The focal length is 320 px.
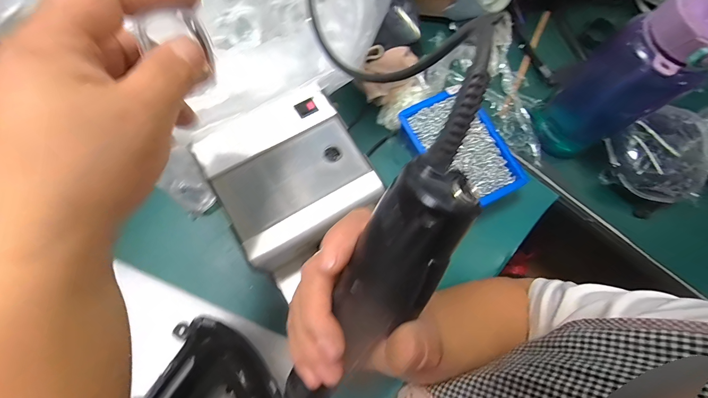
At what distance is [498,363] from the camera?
9.80 inches

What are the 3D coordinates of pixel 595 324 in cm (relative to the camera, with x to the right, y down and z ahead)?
(17.1, 8.9, 22.6)

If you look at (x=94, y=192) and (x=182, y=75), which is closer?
(x=94, y=192)

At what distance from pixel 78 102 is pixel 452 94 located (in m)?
0.366

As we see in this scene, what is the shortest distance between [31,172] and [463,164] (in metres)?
0.362

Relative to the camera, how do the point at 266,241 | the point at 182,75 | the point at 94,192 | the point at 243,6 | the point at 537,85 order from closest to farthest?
the point at 94,192
the point at 182,75
the point at 266,241
the point at 243,6
the point at 537,85

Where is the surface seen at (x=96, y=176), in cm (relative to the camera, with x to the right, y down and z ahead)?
(-9.6, -0.8, 11.9)

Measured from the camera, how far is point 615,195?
42.0cm

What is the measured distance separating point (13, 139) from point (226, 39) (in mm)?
292

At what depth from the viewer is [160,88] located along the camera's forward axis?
0.460ft

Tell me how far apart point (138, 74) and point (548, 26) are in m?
0.566

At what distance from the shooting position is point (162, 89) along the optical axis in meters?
0.141

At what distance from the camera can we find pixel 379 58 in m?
0.428

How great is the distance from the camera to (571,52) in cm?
48.7

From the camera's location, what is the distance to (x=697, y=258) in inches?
17.84

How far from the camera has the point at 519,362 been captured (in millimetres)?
238

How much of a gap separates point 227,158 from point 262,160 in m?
0.029

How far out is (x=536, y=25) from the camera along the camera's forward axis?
497 mm

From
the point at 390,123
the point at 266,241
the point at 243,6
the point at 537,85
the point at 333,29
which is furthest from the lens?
the point at 537,85

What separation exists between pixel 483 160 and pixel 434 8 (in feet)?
0.844

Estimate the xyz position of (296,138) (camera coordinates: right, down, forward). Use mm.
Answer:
(-48, -51, 268)

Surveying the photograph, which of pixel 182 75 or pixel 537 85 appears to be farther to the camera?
pixel 537 85

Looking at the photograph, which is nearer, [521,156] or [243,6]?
[243,6]
